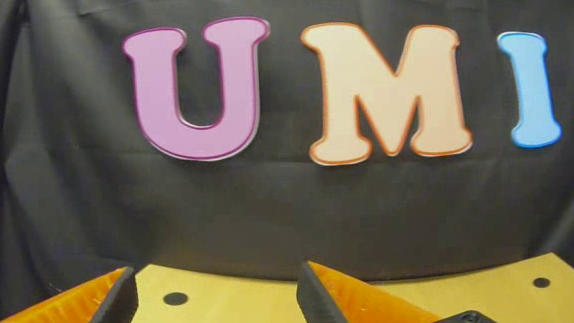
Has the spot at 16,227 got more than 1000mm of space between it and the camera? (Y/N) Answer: N
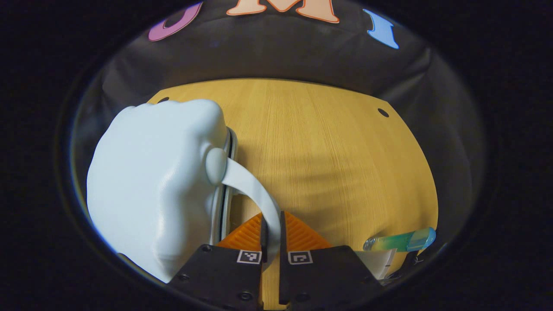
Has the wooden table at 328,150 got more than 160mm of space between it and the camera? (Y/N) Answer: Y
